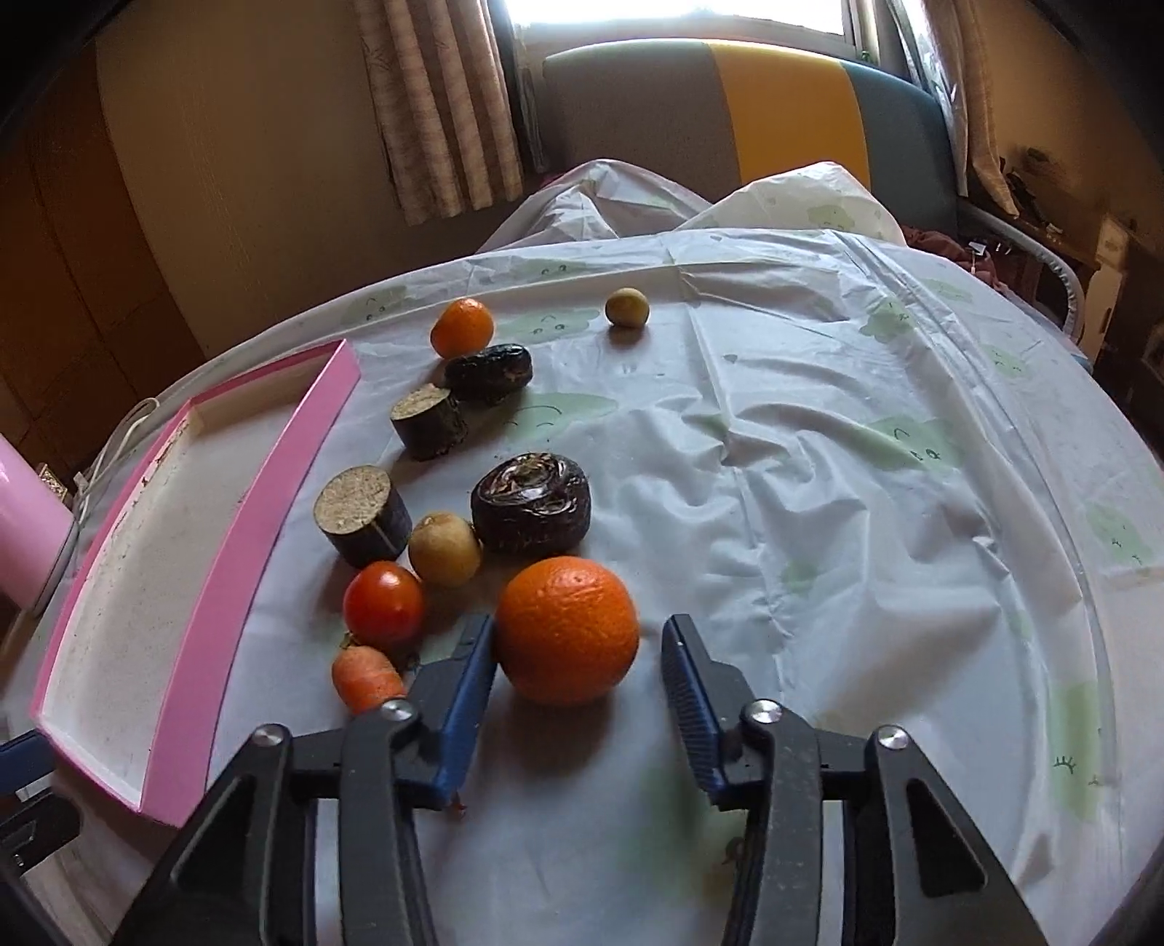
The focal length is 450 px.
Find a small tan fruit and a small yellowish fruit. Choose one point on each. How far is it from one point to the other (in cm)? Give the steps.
Small tan fruit: pixel (444, 548), depth ≈ 13.9 cm
Small yellowish fruit: pixel (626, 308), depth ≈ 24.2 cm
Gap across the image ≈ 14.8 cm
Depth gap = 24.2 - 13.9 = 10.3 cm
Total distance = √(gap across the image² + depth gap²) = √(14.8² + 10.3²) = 18.0 cm
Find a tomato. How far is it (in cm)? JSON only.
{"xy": [384, 605], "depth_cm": 12.6}
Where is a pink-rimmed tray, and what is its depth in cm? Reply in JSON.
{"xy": [219, 583], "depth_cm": 13.8}
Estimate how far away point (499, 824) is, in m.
0.095
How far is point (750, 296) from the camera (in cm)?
25.6
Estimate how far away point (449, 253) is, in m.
1.039
